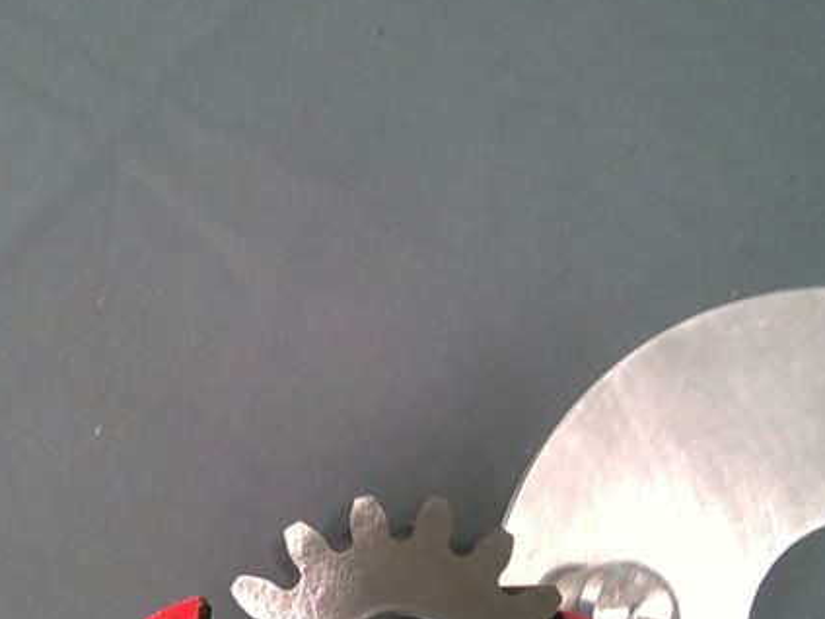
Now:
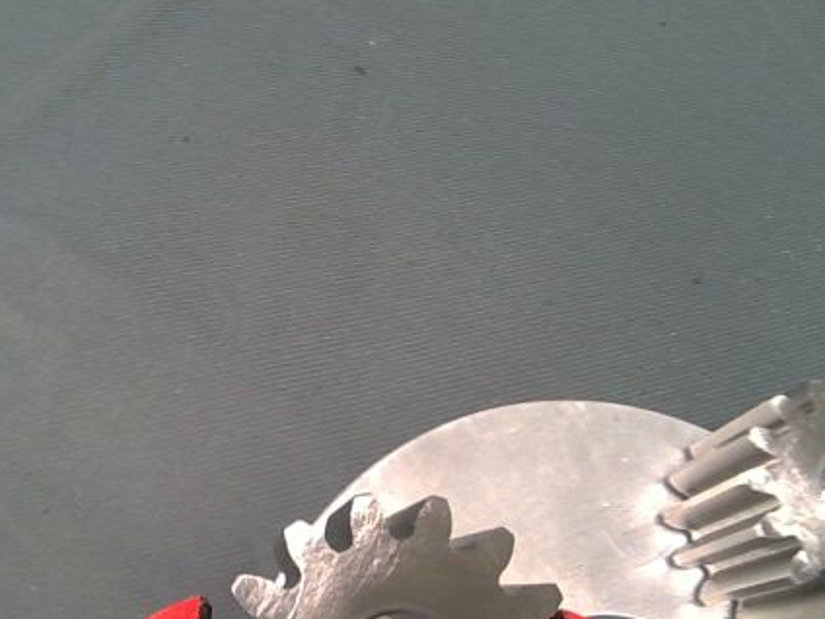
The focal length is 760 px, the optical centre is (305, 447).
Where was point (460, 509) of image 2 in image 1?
[705, 411]
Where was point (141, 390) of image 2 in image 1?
[361, 301]
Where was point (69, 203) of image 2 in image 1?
[269, 112]
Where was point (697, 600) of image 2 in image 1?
out of view
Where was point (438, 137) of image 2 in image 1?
[656, 2]
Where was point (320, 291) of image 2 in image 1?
[537, 185]
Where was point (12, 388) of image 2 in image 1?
[235, 306]
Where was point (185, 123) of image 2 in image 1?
[379, 15]
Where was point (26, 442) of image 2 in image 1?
[254, 360]
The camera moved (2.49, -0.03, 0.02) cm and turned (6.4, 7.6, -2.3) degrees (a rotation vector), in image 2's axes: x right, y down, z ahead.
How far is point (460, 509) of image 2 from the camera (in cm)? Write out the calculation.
Match in image 1: (705, 411)
Lens distortion: small
Corrected for the turn = (705, 411) rotated by (-6.4, -7.6, 2.3) degrees = (584, 509)
Disparity in x = 584 - 460 = 124 px
Pixels from centre = 584 - 305 = 279 px
Depth = (focal length × move right - pixels from centre × move ahead) / disparity = (760 × 2.49 - 279 × 0.02) / 124 = (1892.4 - 5.58) / 124 = 1886.82 / 124 = 15.2 cm
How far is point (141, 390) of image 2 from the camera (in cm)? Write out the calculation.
Match in image 1: (361, 301)
Lens distortion: small
Corrected for the turn = (361, 301) rotated by (-6.4, -7.6, 2.3) degrees = (264, 388)
Disparity in x = 264 - 141 = 123 px
Pixels from centre = 264 - 305 = -41 px
Depth = (focal length × move right - pixels from centre × move ahead) / disparity = (760 × 2.49 - (-41) × 0.02) / 123 = (1892.4 - (-0.82)) / 123 = 1893.22 / 123 = 15.4 cm
